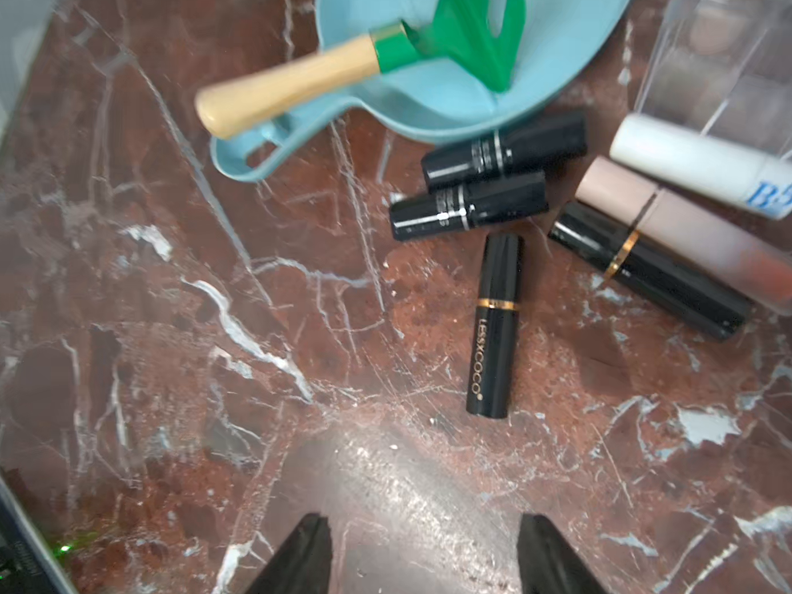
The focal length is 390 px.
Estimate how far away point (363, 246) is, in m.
0.219
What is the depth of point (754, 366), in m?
0.157
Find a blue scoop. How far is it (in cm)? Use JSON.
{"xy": [429, 100], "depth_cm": 20.5}
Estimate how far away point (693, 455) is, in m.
0.162
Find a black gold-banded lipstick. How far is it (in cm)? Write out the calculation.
Location: (501, 267)
Edges: (475, 322), (516, 327)
Size in pixels = √((516 − 475)² + (327 − 322)²) = 41 px
True size ≈ 1.8 cm
Depth = focal length × true size ÷ size in pixels = 390 × 1.8 ÷ 41 = 17.1 cm
